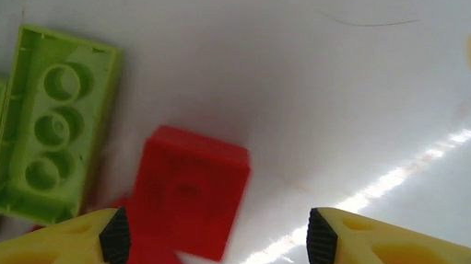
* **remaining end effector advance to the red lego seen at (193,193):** 0.015 m.
